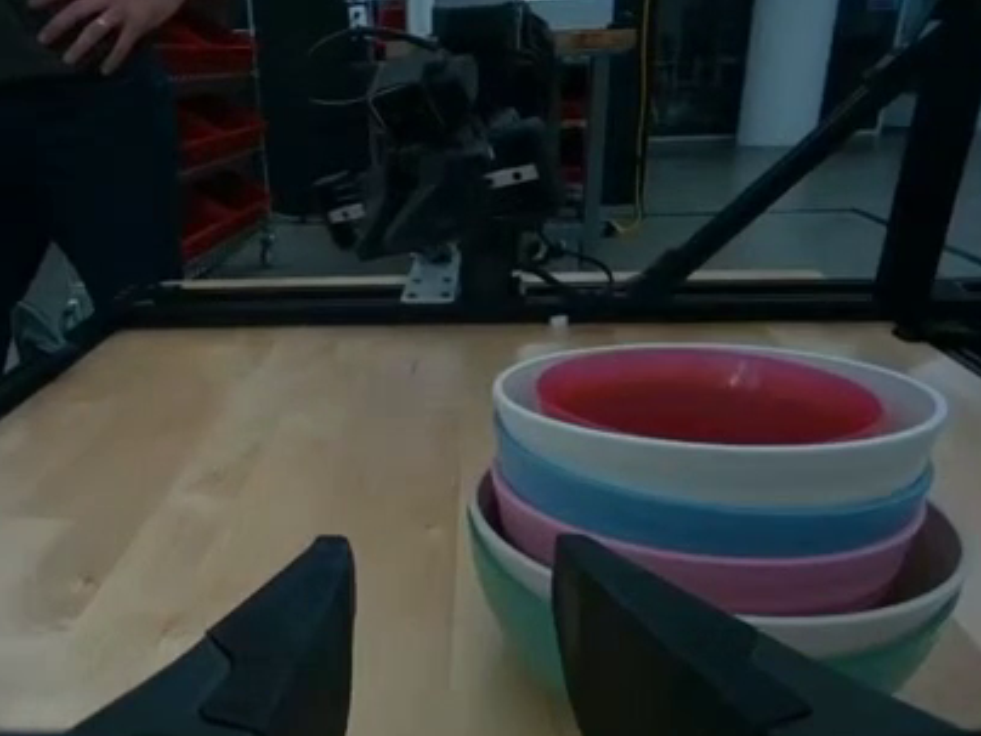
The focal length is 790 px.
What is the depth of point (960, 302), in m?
0.687
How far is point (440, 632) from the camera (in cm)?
35.2
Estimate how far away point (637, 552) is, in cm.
24.3
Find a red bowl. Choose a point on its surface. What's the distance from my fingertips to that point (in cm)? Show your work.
Where the fingertips would meet: pixel (464, 572), depth ≈ 11.0 cm
Red bowl: pixel (712, 397), depth ≈ 32.9 cm
Ahead = object depth - fingertip depth = 32.9 - 11.0 = 21.9 cm
Right of the fingertips ≈ 12.5 cm
Down from the fingertips ≈ -3.5 cm
Total distance = √(ahead² + right² + down²) = √(21.9² + 12.5² + (-3.5)²) = 25.5 cm
